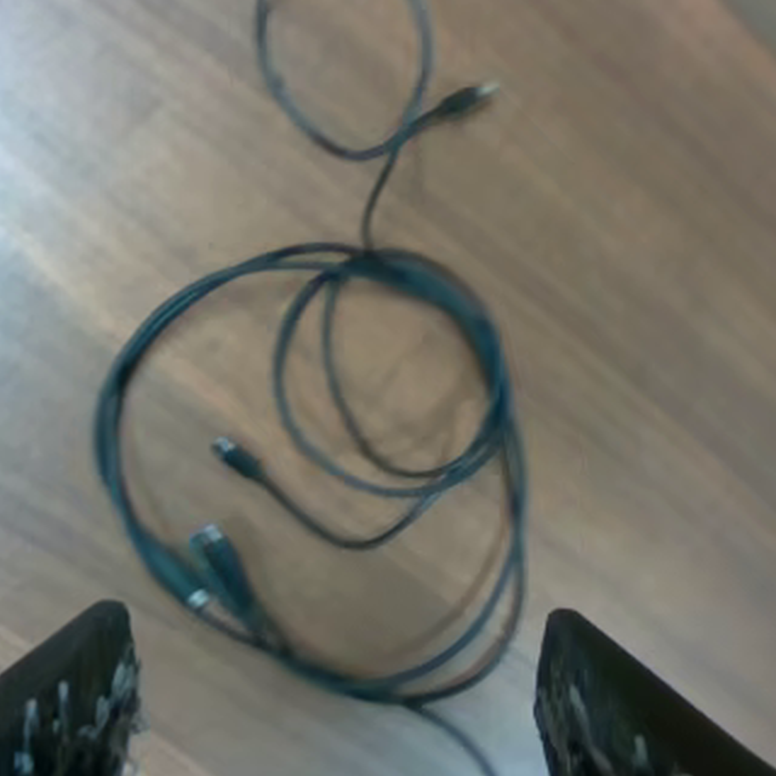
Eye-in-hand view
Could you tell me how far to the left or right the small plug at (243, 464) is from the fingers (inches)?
1.8 left
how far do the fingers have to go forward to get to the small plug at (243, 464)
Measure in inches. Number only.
9.0
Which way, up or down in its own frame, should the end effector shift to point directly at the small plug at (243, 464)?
down
